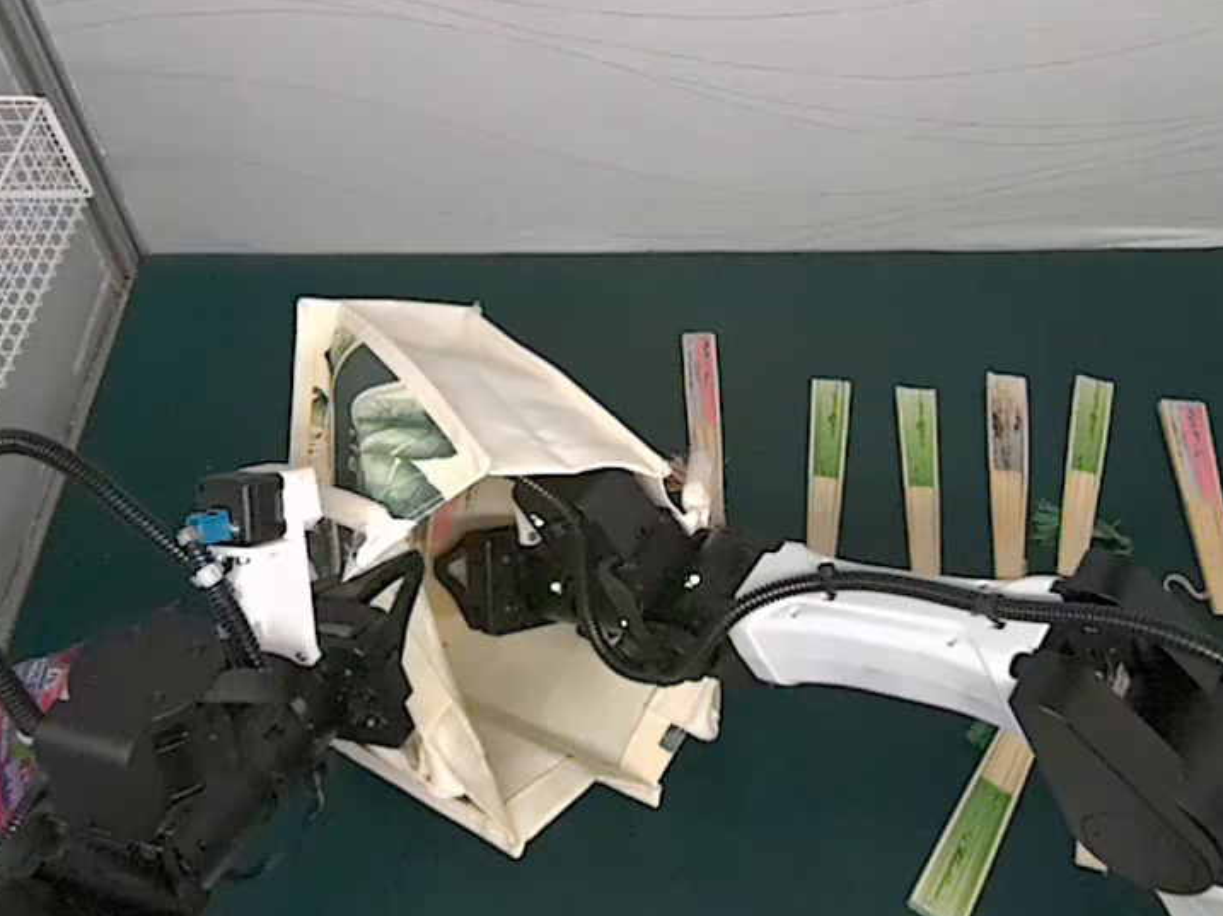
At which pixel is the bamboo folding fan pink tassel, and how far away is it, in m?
(1003, 398), 1.124 m
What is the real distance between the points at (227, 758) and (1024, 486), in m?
0.739
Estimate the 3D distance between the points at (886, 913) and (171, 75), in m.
0.898
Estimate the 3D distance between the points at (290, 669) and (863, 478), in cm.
59.8
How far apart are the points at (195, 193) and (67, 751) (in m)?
0.829
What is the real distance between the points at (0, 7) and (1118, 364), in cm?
101.4
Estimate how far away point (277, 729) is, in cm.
56.4
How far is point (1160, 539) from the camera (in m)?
1.033
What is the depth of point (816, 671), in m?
0.631
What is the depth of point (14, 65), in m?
1.057
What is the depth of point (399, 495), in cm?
64.5
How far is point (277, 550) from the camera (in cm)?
57.6
